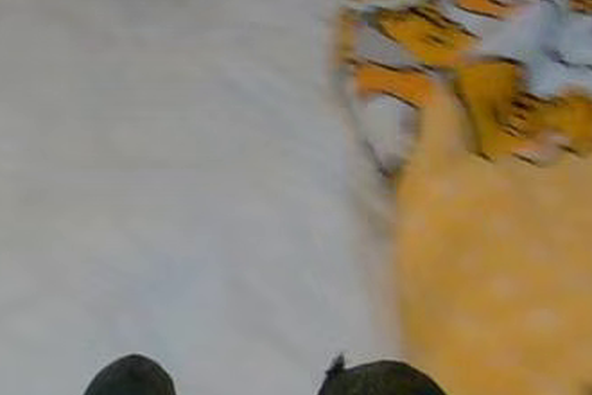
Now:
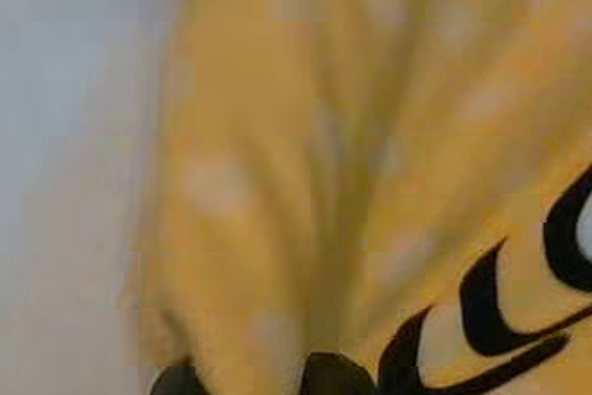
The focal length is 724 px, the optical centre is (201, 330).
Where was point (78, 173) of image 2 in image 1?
[166, 362]
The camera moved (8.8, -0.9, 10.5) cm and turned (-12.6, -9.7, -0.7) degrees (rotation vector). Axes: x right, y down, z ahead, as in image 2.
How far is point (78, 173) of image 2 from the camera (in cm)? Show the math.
Same point in image 1: (166, 362)
Lens distortion: small
With the camera's turn undone = (166, 362) rotated by (12.6, 9.7, 0.7) degrees = (291, 201)
Shift in x = 291 − 78 = 213 px
Pixels from centre = 291 − 201 = 90 px
Depth = (focal length × move right − pixels from centre × move ahead) / shift = (724 × 8.8 − 90 × 10.5) / 213 = (6371.2 − 945) / 213 = 5426.2 / 213 = 25.5 cm
